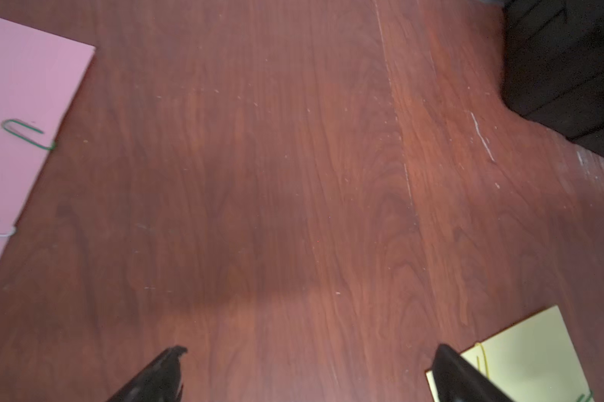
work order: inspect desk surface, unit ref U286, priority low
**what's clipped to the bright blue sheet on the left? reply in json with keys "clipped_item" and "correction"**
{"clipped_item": "a green paper clip", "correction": "the sheet on the left is pink, not bright blue"}

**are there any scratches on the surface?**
yes, there are a few pale scratches on it.

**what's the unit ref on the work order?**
U286

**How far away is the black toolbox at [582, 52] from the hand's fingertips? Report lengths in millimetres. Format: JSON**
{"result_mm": 313}

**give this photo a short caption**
coloured paper on a reddish-brown wooden tabletop

